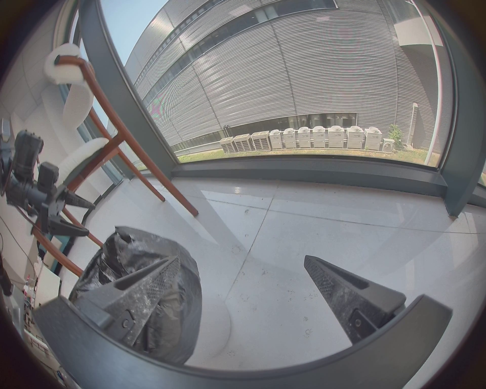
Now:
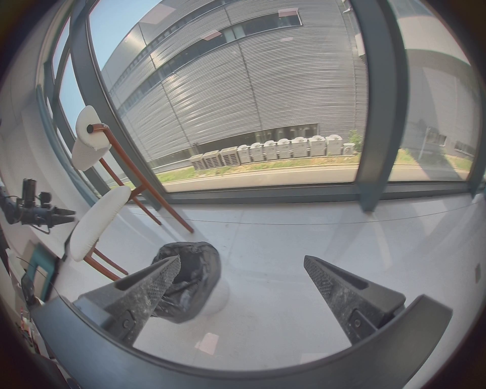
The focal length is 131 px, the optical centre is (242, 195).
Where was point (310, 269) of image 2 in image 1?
on the gripper
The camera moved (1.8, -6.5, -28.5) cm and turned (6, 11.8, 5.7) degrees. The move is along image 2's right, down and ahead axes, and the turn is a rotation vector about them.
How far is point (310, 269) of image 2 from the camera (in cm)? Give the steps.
In image 1: it moves with the camera, so can't triangulate
Depth ≈ 8.4 cm
